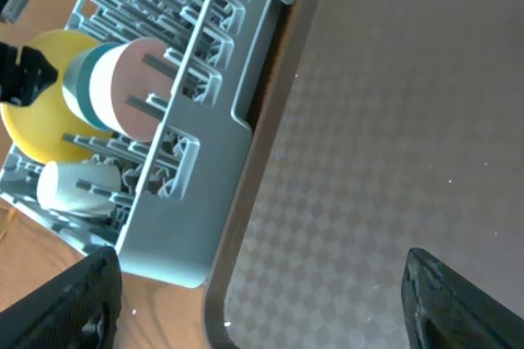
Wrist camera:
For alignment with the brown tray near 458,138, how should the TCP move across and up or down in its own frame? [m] right 0.136 meters; down 0.049 meters
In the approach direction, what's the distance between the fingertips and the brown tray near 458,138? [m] around 0.182 meters
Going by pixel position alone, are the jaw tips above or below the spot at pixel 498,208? below
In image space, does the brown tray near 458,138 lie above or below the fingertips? above
